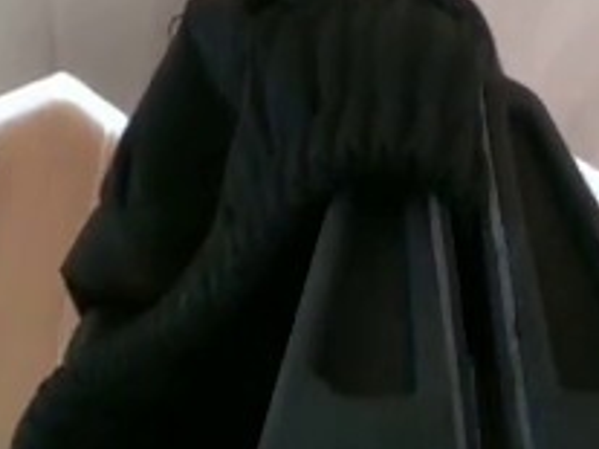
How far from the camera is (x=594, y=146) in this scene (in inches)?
41.61

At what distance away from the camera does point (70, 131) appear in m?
1.079

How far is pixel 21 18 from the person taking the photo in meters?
0.962

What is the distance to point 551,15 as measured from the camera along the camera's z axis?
860 millimetres

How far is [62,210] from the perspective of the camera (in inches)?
40.73

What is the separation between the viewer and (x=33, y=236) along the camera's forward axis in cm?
101.4

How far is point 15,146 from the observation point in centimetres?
106.0
